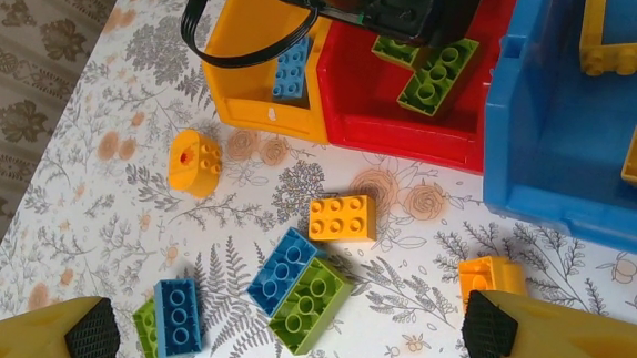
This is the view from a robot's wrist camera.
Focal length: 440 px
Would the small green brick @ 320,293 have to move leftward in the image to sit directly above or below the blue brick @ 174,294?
yes
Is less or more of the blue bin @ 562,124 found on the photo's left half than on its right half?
less
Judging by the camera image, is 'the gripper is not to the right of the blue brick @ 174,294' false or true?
false
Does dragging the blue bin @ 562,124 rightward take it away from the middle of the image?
yes
